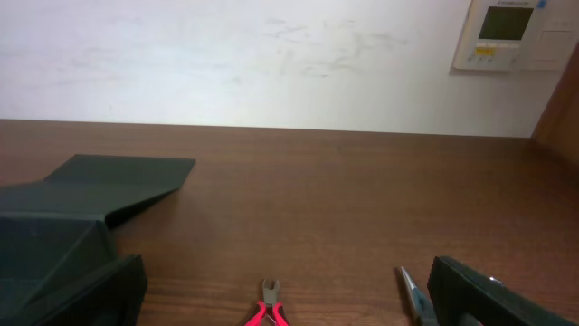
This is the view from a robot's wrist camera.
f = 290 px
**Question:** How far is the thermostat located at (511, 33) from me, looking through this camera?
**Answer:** roughly 20.6 in

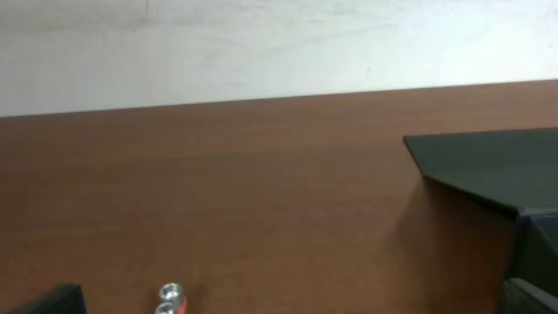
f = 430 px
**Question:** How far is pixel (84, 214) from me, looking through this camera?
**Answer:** roughly 15.9 in

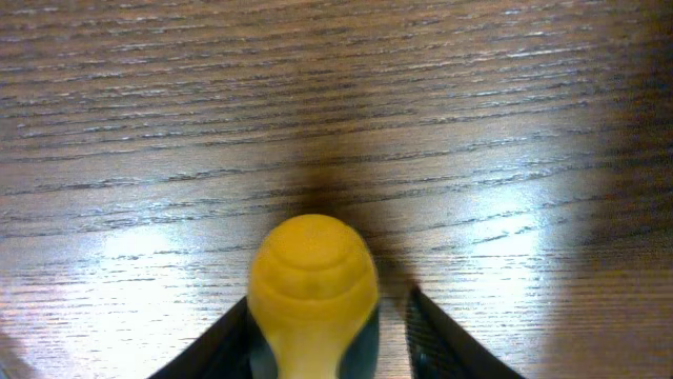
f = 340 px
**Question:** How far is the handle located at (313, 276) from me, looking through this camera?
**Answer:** roughly 2.5 in

